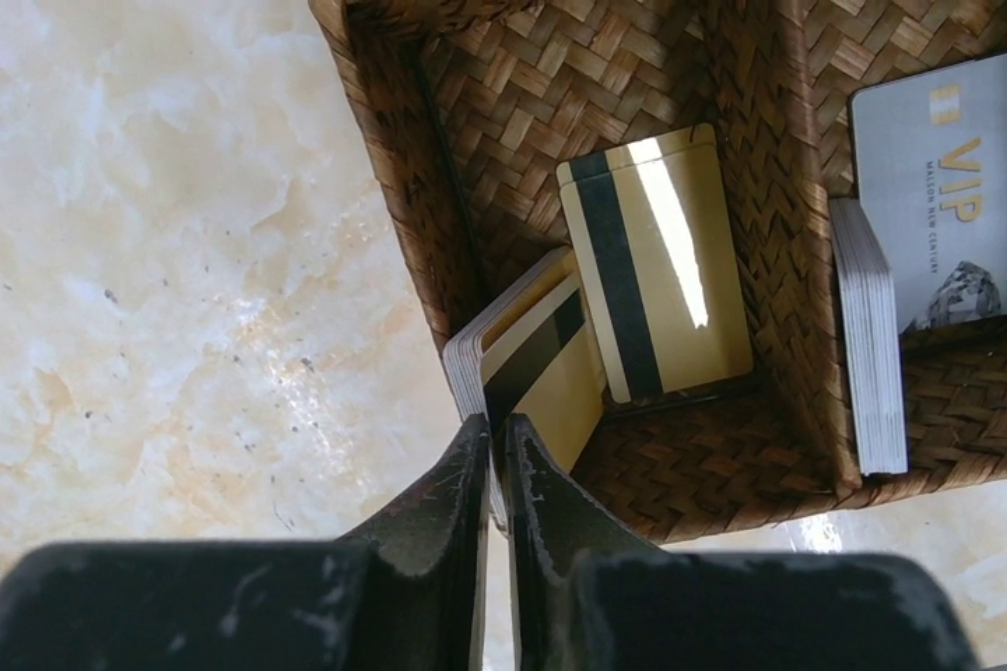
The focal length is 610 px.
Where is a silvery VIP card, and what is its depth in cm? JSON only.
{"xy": [948, 125], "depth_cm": 19.3}
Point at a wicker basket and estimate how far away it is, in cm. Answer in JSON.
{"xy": [487, 98], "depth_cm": 20.2}
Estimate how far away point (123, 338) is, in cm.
24.9
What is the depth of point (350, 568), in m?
0.033
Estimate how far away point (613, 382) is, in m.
0.228
